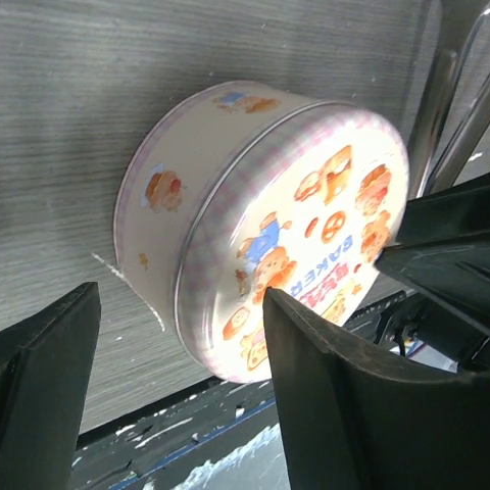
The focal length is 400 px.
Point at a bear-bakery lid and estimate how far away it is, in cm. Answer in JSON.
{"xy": [304, 211], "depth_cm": 15.2}
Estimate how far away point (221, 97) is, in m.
0.17
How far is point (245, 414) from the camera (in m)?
0.36
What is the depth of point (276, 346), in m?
0.13
